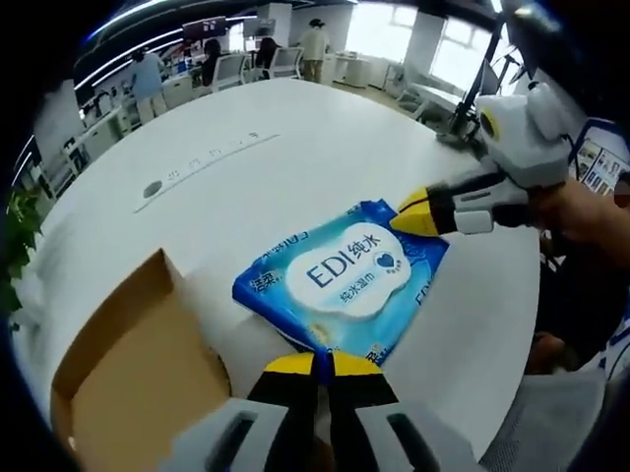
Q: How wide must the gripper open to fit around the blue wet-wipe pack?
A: About 4.4 inches across.
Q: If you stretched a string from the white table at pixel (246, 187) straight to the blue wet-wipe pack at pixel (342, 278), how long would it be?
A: I get 7.4 inches.
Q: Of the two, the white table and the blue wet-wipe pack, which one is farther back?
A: The white table is the farther one.
